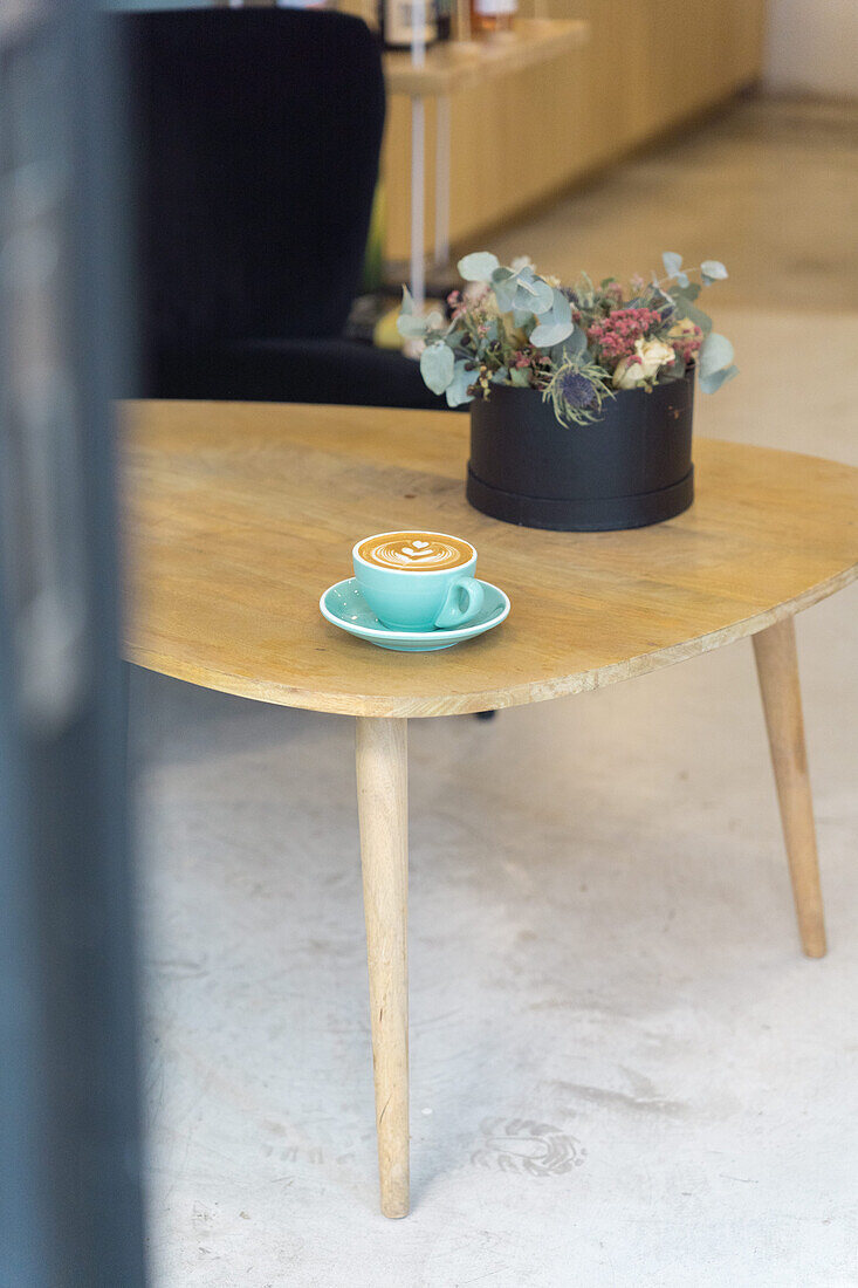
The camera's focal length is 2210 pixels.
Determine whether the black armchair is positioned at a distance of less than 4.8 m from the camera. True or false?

true

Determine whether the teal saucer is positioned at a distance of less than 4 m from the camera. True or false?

true

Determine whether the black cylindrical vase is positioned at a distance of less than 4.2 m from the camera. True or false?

true

